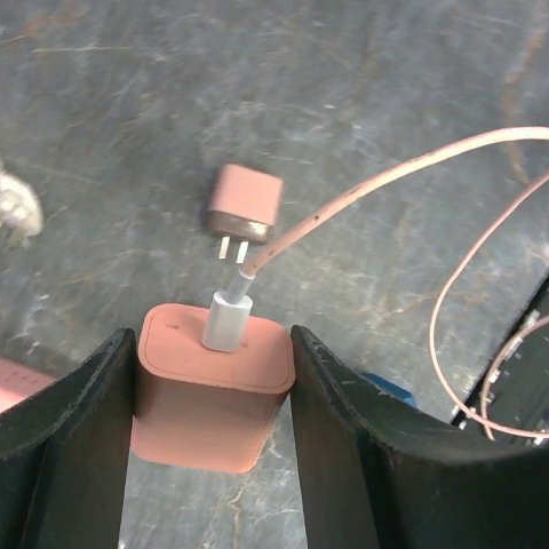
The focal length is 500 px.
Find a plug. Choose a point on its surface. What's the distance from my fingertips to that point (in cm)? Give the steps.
Where the fingertips would meet: pixel (212, 338), depth: about 14.9 cm
Plug: pixel (243, 208), depth: about 31.3 cm
Forward = object depth - fingertip depth = 31.3 - 14.9 = 16.4 cm
Right of the fingertips: about 1.7 cm
Down from the fingertips: about -6.1 cm
Total distance = sqrt(forward^2 + right^2 + down^2) = sqrt(16.4^2 + 1.7^2 + (-6.1)^2) = 17.6 cm
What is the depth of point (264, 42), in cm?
33.8
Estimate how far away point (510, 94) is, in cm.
37.2
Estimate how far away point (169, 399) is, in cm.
12.9
